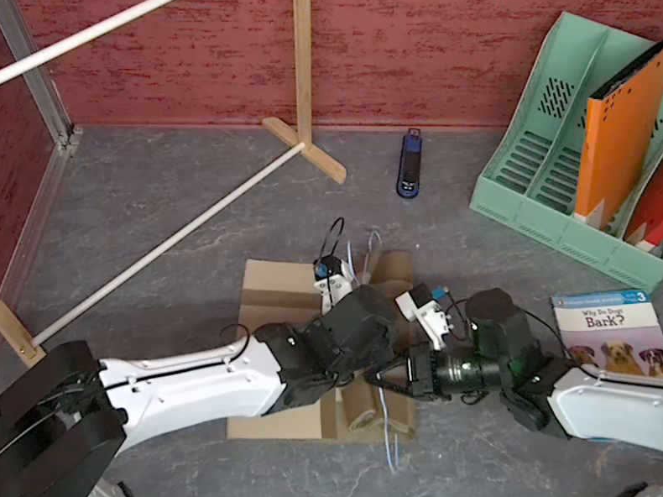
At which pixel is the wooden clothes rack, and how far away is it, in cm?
(28, 346), 89.6 cm
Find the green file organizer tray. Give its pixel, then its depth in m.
(528, 177), 1.151 m
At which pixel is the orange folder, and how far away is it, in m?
(618, 125), 0.872 m
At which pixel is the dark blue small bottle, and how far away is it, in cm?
(408, 183), 112.0 cm
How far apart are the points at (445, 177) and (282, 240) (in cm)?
33.7
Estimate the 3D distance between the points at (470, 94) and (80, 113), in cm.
79.6
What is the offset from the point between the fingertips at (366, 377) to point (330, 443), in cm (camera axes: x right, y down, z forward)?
-4.8, 10.3, 3.3
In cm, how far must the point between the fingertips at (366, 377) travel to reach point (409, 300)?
11.8
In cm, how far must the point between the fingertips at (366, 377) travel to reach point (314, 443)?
12.6
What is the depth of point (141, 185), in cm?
114.7
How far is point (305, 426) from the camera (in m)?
0.85
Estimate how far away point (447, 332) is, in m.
0.80
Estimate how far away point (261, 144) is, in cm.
121.0
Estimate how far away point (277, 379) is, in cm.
57.6
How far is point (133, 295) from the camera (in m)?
0.99
